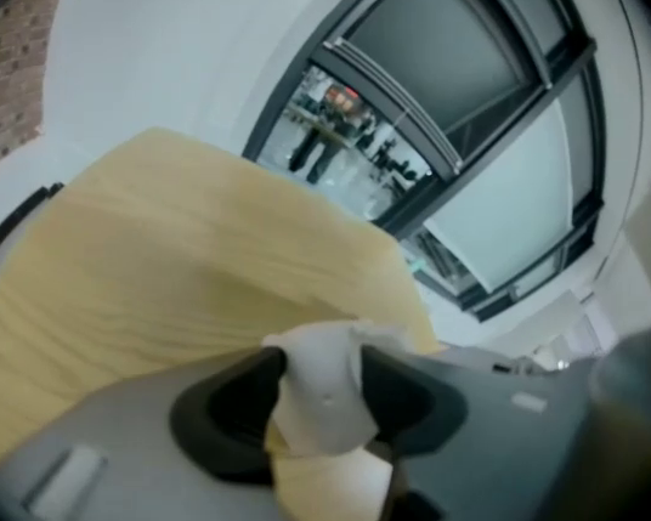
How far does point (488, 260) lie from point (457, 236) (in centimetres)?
63.3

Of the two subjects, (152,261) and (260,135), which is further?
(260,135)

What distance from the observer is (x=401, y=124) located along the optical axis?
24.97 inches

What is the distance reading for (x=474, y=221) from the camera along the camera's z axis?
1.08 meters

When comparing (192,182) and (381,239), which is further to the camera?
(381,239)

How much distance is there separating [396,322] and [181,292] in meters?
0.29

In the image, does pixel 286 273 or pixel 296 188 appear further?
pixel 296 188

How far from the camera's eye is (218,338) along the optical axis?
0.13 metres

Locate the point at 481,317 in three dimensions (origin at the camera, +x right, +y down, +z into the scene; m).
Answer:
(2.473, 0.905, 2.357)

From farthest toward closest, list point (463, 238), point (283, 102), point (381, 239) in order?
point (463, 238)
point (283, 102)
point (381, 239)

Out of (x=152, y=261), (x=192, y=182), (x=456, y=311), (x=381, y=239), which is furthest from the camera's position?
(x=456, y=311)

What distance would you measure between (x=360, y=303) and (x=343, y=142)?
1523 millimetres

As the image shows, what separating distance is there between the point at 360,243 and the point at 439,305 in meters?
1.69

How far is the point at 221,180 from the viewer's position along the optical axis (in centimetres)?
22.6

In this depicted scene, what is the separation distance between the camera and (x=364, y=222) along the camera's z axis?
0.43 meters

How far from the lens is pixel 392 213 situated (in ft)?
3.70

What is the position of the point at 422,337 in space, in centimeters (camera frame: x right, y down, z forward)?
(17.6, 13.9, 30.1)

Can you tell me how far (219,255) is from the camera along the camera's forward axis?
0.17 metres

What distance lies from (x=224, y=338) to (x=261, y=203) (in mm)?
190

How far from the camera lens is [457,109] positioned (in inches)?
29.29

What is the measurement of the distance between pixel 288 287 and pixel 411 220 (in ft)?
3.25

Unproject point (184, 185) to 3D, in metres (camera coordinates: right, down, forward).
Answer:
(-0.175, -0.094, 0.182)

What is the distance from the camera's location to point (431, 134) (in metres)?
0.66
